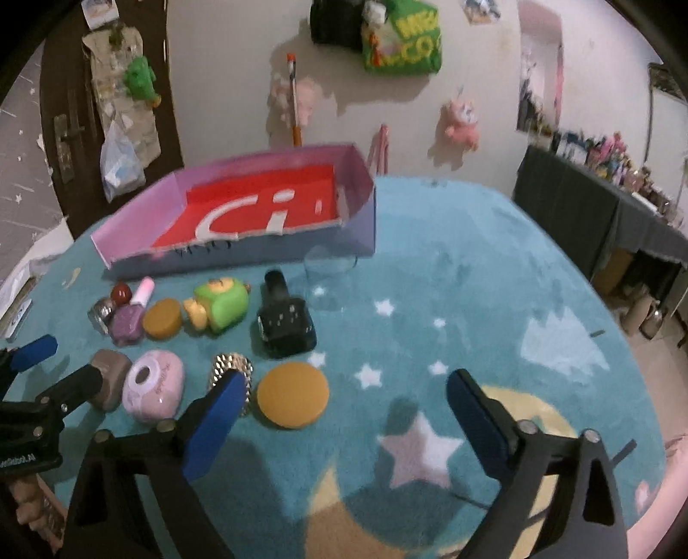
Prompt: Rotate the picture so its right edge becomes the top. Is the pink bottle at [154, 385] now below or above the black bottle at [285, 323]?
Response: Below

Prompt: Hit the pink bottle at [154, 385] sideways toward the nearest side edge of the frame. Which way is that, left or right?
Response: Left

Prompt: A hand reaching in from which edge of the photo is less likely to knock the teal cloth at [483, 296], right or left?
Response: Left

